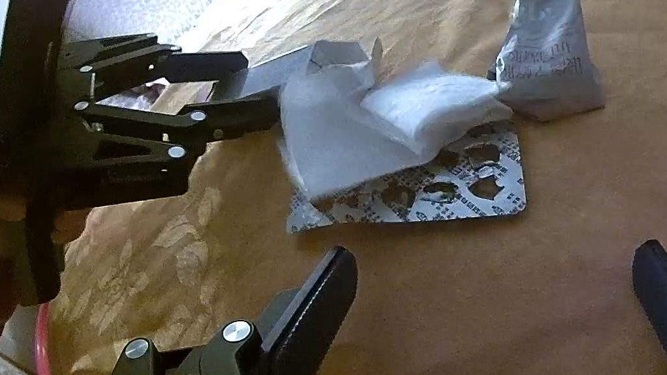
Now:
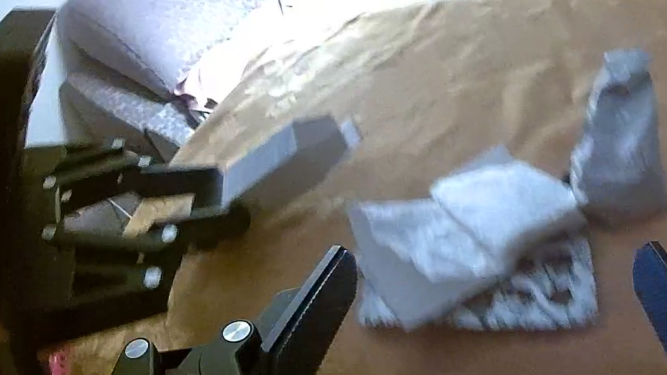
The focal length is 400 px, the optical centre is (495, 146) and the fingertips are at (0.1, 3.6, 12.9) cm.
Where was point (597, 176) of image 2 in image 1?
[520, 67]
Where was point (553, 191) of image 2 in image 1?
[477, 86]
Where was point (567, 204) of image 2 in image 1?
[488, 94]
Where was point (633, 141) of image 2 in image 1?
[558, 34]
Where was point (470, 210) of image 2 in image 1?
[391, 108]
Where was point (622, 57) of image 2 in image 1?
out of view
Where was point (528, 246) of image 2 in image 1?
[446, 130]
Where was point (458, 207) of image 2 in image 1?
[381, 107]
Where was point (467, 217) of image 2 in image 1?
[388, 112]
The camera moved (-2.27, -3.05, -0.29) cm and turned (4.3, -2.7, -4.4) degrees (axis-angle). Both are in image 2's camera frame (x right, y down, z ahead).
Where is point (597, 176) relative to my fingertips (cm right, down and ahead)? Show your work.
Match in image 1: (520, 67)
Lens distortion: small
Corrected for the turn = (520, 67) rotated by (-4.3, 2.7, 4.4) degrees = (543, 100)
Disparity in y = 100 - 176 = -76 px
Pixels from centre = 100 - 146 = -46 px
Depth = (focal length * move down - pixels from centre * move ahead) / disparity = (400 * (-3.05) - (-46) * (-0.29)) / (-76) = (-1220 - 13.34) / (-76) = -1233.34 / (-76) = 16.2 cm
Right of the camera = (x - centre x) * depth / focal length = (597 - 495) * 16.2 / 400 = 4.1 cm
Down from the camera = (y - centre y) * depth / focal length = (176 - 146) * 16.2 / 400 = 1.2 cm
Offset = (right, down, depth) - fingertips = (4.1, 1.2, 16.2) - (0.1, 3.6, 12.9) = (4.0, -2.4, 3.3) cm
Between the fingers? no
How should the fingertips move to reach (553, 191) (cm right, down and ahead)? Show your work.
Match in image 1: (477, 86)
Lens distortion: small
Corrected for the turn = (477, 86) rotated by (-4.3, 2.7, 4.4) degrees = (499, 116)
Disparity in y = 116 - 191 = -75 px
Pixels from centre = 116 - 146 = -30 px
Depth = (focal length * move down - pixels from centre * move ahead) / disparity = (400 * (-3.05) - (-30) * (-0.29)) / (-75) = (-1220 - 8.7) / (-75) = -1228.7 / (-75) = 16.4 cm
Right of the camera = (x - centre x) * depth / focal length = (553 - 495) * 16.4 / 400 = 2.4 cm
Down from the camera = (y - centre y) * depth / focal length = (191 - 146) * 16.4 / 400 = 1.8 cm
Offset = (right, down, depth) - fingertips = (2.4, 1.8, 16.4) - (0.1, 3.6, 12.9) = (2.3, -1.8, 3.5) cm
Between the fingers? no
